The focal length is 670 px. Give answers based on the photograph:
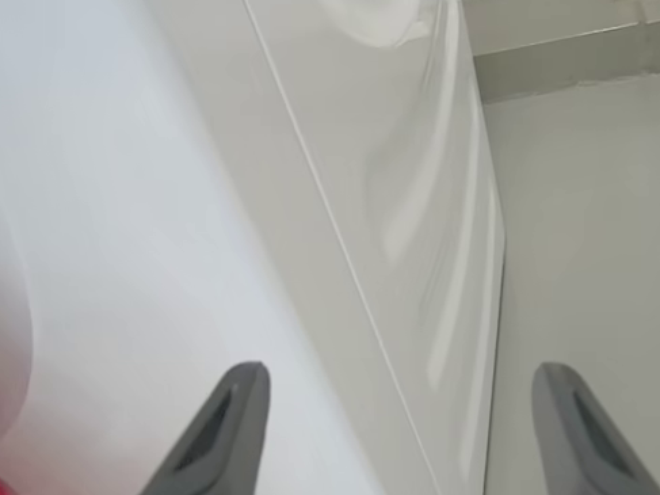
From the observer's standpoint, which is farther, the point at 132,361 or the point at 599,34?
the point at 599,34

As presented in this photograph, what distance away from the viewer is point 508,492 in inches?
18.09

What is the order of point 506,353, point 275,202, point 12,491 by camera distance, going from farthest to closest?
point 506,353
point 12,491
point 275,202

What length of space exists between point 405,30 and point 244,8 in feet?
0.627

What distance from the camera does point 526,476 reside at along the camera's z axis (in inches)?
18.31

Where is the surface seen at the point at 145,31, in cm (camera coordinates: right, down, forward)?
(-4.5, -5.2, 16.6)

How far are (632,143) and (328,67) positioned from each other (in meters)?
0.574

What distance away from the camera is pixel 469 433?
43.6 cm

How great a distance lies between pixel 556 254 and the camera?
0.631 m

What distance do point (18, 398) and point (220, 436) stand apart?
244 millimetres

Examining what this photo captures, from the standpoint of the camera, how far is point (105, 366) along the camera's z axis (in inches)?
10.12

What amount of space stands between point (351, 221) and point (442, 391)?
0.502 feet

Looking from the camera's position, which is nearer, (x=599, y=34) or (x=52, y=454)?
(x=52, y=454)

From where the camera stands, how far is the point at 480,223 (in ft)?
1.781

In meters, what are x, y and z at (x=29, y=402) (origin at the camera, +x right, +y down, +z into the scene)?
(-0.127, 0.066, 0.288)

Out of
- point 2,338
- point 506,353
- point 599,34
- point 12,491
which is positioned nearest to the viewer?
point 2,338

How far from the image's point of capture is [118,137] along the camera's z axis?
0.185 m

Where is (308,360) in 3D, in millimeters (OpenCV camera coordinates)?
(-8, 39, 229)

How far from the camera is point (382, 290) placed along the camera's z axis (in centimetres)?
29.8

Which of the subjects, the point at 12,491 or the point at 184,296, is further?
the point at 12,491

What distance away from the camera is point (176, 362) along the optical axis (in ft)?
0.800

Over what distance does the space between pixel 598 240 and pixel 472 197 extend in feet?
0.611
